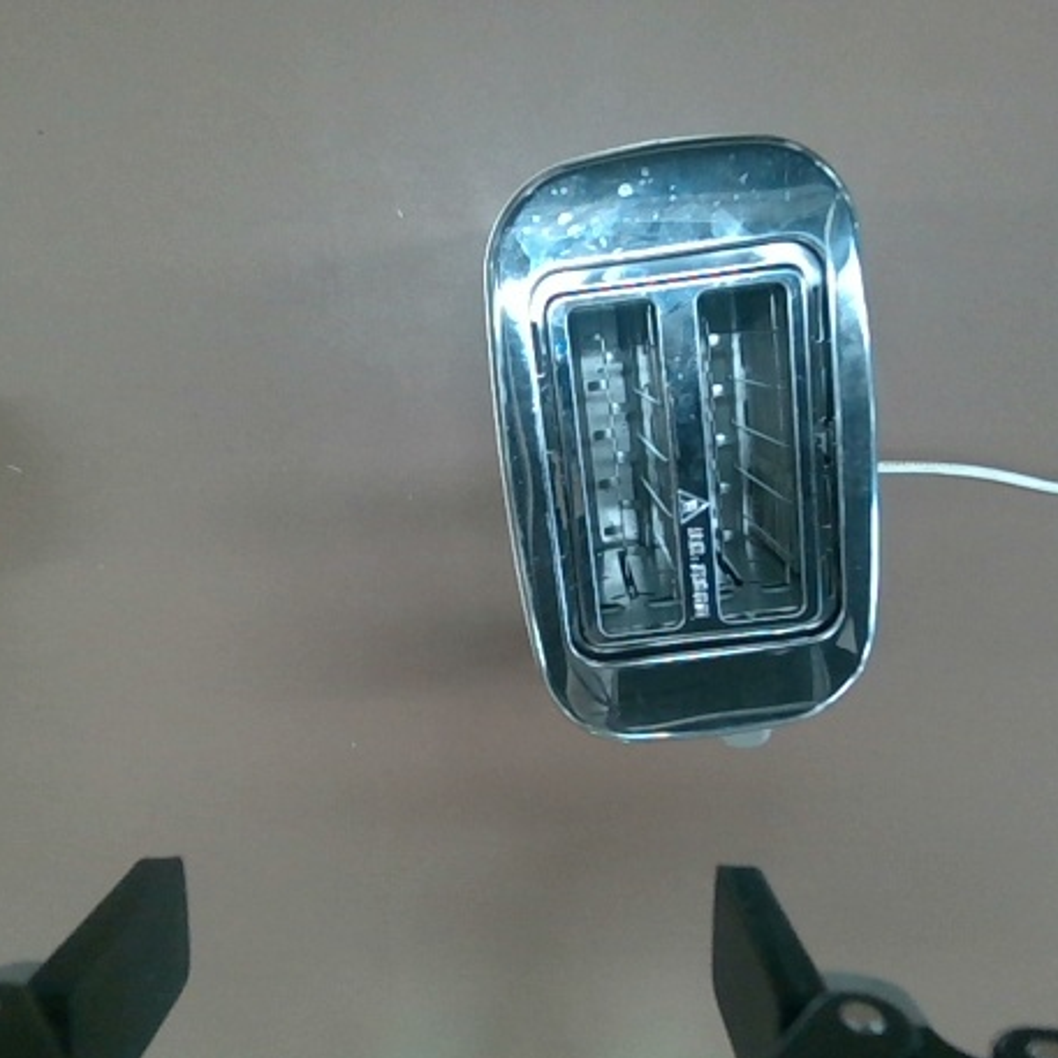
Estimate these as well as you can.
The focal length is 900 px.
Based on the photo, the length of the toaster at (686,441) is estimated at 24.9 cm.
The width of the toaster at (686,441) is 15.5 cm.
